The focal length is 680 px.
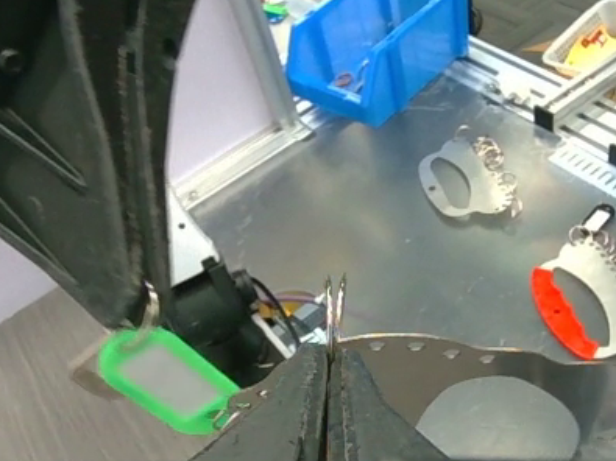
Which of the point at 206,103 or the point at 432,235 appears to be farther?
the point at 206,103

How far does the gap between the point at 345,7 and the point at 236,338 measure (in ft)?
1.774

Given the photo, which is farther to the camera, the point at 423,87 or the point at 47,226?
the point at 423,87

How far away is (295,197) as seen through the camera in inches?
33.78

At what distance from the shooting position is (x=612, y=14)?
1.701m

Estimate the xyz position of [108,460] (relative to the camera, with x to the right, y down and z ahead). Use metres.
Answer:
(-0.197, 0.228, 0.659)

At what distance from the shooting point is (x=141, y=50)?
18.8cm

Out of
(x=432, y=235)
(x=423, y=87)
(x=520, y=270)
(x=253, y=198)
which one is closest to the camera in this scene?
(x=520, y=270)

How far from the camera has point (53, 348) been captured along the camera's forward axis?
0.789m

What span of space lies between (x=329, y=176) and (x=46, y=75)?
27.05 inches

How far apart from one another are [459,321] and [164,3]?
527 mm

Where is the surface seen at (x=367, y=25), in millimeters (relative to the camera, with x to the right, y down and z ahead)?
(88, -298, 1004)

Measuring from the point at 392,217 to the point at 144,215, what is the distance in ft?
2.073

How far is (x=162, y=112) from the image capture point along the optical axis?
189mm

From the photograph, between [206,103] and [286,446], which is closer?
[286,446]

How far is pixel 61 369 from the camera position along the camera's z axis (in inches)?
29.89

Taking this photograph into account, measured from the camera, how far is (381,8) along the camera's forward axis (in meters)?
1.011

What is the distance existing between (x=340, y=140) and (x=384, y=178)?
106mm

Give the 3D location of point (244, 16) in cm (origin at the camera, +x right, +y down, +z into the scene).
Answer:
(-7.7, -26.1, 84.7)

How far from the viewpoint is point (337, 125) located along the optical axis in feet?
3.074

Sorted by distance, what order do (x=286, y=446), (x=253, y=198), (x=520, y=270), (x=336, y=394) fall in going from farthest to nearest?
(x=253, y=198) → (x=520, y=270) → (x=336, y=394) → (x=286, y=446)

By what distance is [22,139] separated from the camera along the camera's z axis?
0.592 feet

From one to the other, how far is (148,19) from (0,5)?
0.037 meters
